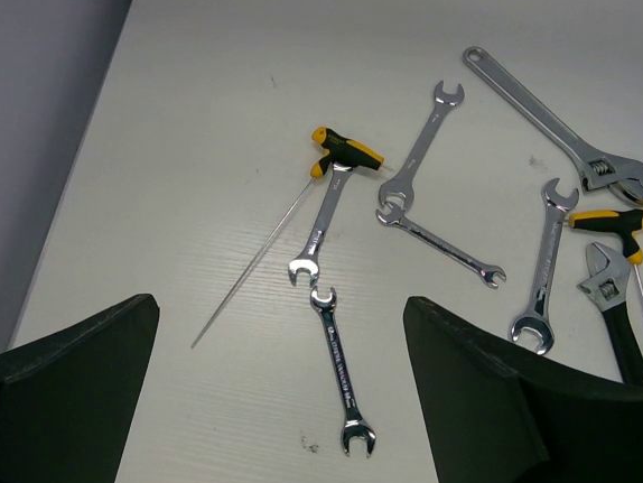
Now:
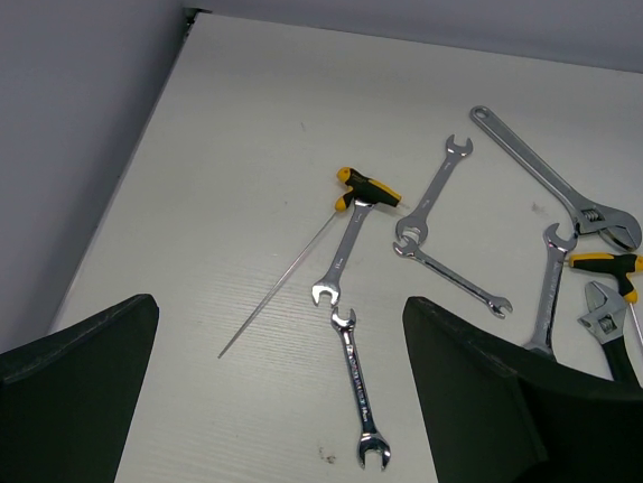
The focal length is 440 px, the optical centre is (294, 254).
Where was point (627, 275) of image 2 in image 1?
[633, 233]
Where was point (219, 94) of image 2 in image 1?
[178, 48]
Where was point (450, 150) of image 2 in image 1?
[439, 100]
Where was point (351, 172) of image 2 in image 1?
[327, 132]
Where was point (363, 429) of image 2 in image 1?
[347, 416]
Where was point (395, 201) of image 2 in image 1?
[377, 163]
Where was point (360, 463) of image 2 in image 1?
[344, 451]
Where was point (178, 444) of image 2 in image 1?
[155, 440]
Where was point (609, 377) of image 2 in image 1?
[609, 346]
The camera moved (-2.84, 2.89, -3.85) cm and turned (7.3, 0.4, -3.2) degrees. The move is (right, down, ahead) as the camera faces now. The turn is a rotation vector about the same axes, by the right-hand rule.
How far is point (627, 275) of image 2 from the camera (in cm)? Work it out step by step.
Match in image 1: (633, 233)
Lens distortion: small
Without the rotation = (633, 233) rotated by (-7.3, -0.4, 3.2) degrees = (629, 308)
Disparity in y = 308 - 275 = 33 px
Pixels from centre = 308 - 254 = 54 px
Depth = (focal length * move down - pixels from centre * move ahead) / disparity = (440 * 2.89 - 54 * (-3.85)) / 33 = (1271.6 - (-207.9)) / 33 = 1479.5 / 33 = 44.8 cm
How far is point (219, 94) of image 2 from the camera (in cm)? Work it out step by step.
Match in image 1: (178, 48)
Lens distortion: small
Without the rotation = (178, 48) rotated by (-7.3, -0.4, 3.2) degrees = (190, 107)
Disparity in x = 190 - 219 = -29 px
Pixels from centre = 190 - 294 = -104 px
Depth = (focal length * move right - pixels from centre * move ahead) / disparity = (440 * (-2.84) - (-104) * (-3.85)) / (-29) = (-1249.6 - 400.4) / (-29) = -1650 / (-29) = 56.9 cm
